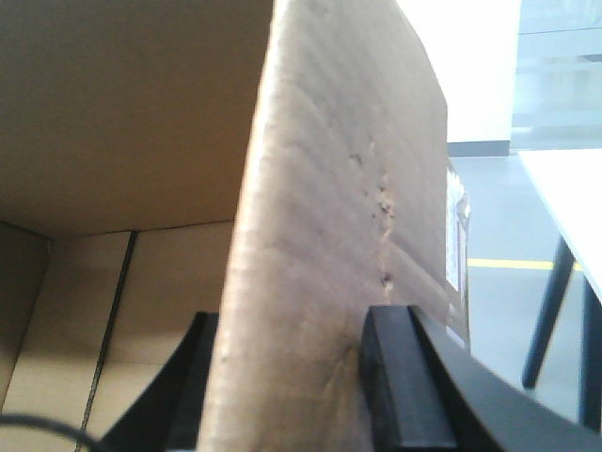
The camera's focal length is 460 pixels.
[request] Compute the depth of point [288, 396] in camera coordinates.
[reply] approximately 0.080 m
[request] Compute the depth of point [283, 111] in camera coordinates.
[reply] approximately 0.091 m
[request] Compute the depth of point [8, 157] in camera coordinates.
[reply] approximately 0.320 m
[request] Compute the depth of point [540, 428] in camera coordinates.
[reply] approximately 0.064 m
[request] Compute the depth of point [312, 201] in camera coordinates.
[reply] approximately 0.095 m
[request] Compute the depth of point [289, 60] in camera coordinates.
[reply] approximately 0.094 m
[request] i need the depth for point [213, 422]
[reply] approximately 0.069 m
